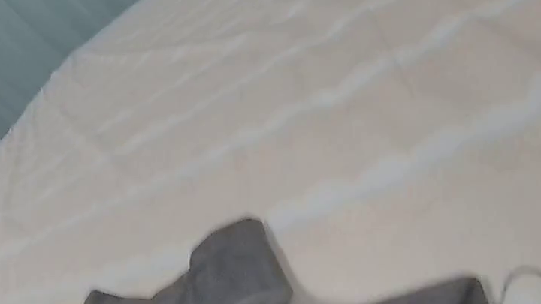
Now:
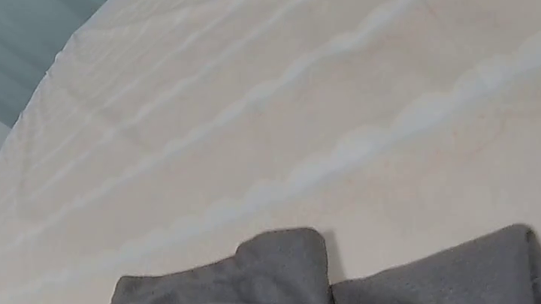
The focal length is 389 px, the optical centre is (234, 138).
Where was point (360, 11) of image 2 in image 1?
[341, 71]
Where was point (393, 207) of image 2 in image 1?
[350, 253]
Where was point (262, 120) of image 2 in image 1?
[243, 163]
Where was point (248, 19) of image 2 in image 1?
[240, 65]
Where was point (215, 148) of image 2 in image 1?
[198, 184]
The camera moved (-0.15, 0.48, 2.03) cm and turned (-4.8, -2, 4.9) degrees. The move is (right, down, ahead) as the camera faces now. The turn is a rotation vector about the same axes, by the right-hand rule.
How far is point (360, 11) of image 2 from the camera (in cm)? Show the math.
Same point in image 1: (341, 71)
Lens distortion: too large to triangulate
Depth by eye ≈ 21.2 cm
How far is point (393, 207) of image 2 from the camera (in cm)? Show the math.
Same point in image 1: (350, 253)
Lens distortion: too large to triangulate
Depth by eye ≈ 13.5 cm
